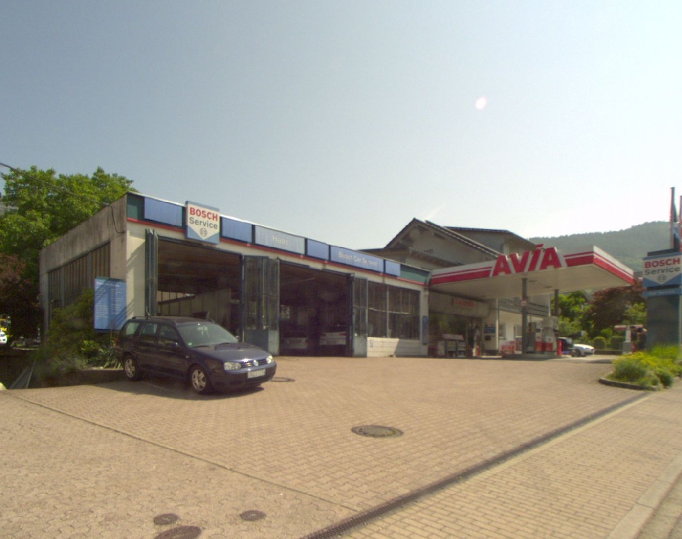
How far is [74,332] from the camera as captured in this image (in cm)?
1244

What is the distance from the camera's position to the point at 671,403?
1029 centimetres

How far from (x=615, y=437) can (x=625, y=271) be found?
20105 millimetres

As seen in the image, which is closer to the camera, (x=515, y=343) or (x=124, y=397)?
(x=124, y=397)

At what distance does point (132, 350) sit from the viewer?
9605 mm

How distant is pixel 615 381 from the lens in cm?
1285

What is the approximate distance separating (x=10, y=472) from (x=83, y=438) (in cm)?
146

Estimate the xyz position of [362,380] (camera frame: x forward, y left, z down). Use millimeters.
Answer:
(11436, -531, 2886)

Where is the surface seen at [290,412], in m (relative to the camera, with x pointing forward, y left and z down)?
(7.41, 0.89, 2.45)

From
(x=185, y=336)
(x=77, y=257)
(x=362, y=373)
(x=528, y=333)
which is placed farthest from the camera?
(x=528, y=333)

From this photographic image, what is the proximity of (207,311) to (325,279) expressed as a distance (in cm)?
789

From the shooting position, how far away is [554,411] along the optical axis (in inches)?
341

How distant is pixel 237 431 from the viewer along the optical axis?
6344 mm

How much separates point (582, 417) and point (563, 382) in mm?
4762

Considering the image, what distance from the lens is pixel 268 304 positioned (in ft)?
53.5

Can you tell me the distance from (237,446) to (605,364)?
14.1m

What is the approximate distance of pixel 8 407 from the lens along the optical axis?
731cm

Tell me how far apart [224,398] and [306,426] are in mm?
2826

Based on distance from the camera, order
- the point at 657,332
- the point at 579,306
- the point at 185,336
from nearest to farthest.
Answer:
the point at 185,336, the point at 657,332, the point at 579,306

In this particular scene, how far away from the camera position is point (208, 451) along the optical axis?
5.34 meters

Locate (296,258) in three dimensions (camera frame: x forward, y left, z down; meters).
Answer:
(18.26, 1.87, -0.40)

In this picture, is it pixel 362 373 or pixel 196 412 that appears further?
pixel 362 373
